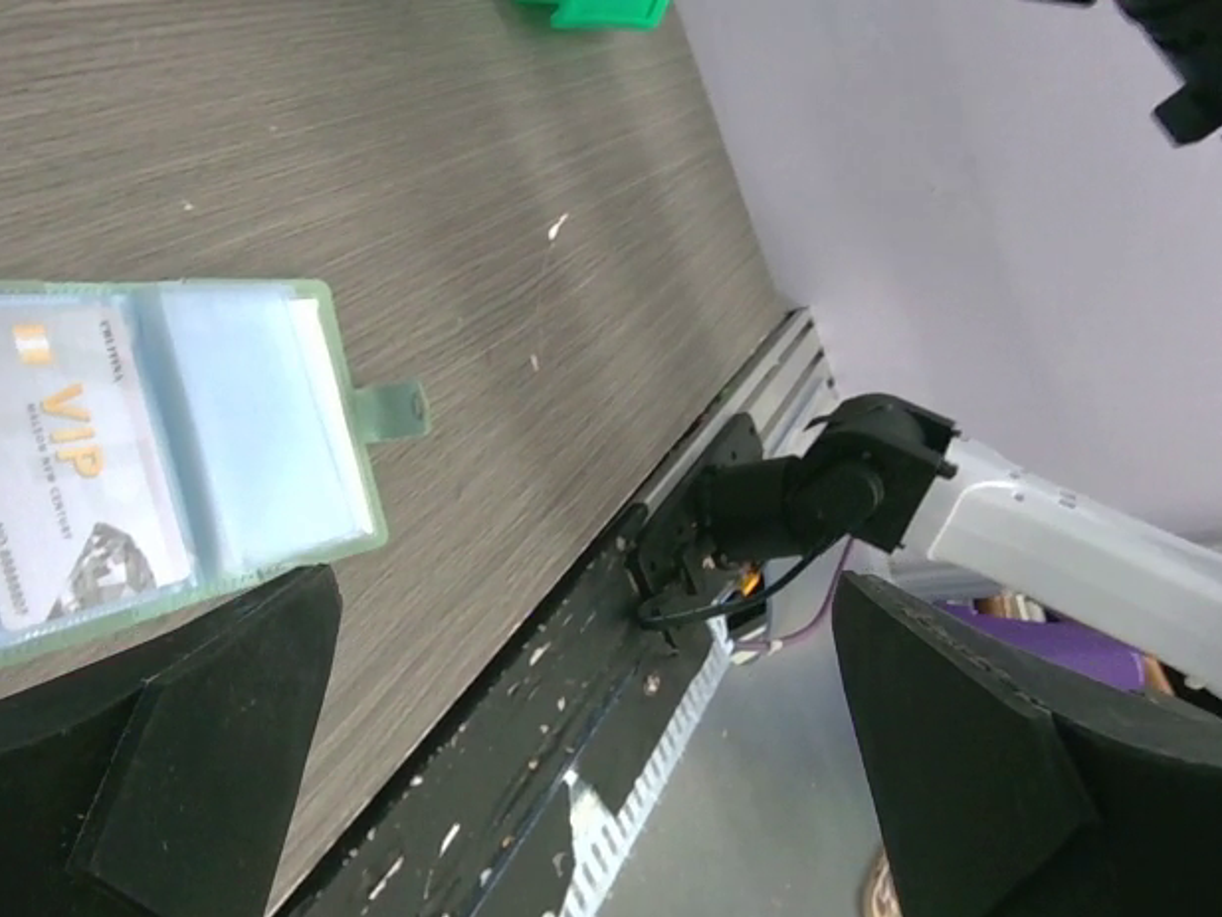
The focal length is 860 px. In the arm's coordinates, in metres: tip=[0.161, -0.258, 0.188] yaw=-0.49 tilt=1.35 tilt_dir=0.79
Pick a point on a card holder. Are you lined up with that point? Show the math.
Card holder: pixel (250, 533)
Spot straight below the gripper: (107, 658)
Error right in the picture ≈ 0.033 m
Error up in the picture ≈ 0.042 m
Picture right, in the arm's axes = (cos(yaw), sin(yaw)) = (cos(-0.49), sin(-0.49)) = (0.882, -0.471)
Picture up, in the arm's axes = (-sin(yaw), cos(yaw)) = (0.471, 0.882)
Move = error right × picture right + error up × picture up = 0.033 × (0.882, -0.471) + 0.042 × (0.471, 0.882) = (0.049, 0.022) m
New position = tip + move = (0.161, -0.258) + (0.049, 0.022) = (0.210, -0.236) m
Length of the move = √(0.049² + 0.022²) = 0.054 m
Lined up (within 0.02 m)? 0.054 ≥ 0.02, so no
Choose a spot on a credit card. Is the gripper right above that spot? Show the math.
Credit card: pixel (40, 405)
Spot straight below the gripper: (107, 658)
Error right in the picture ≈ -0.036 m
Error up in the picture ≈ 0.065 m
Picture right, in the arm's axes = (cos(yaw), sin(yaw)) = (cos(-0.49), sin(-0.49)) = (0.882, -0.471)
Picture up, in the arm's axes = (-sin(yaw), cos(yaw)) = (0.471, 0.882)
Move = error right × picture right + error up × picture up = -0.036 × (0.882, -0.471) + 0.065 × (0.471, 0.882) = (-0.001, 0.074) m
New position = tip + move = (0.161, -0.258) + (-0.001, 0.074) = (0.160, -0.184) m
Length of the move = √((-0.001)² + 0.074²) = 0.074 m
Lined up (within 0.02 m)? 0.074 ≥ 0.02, so no
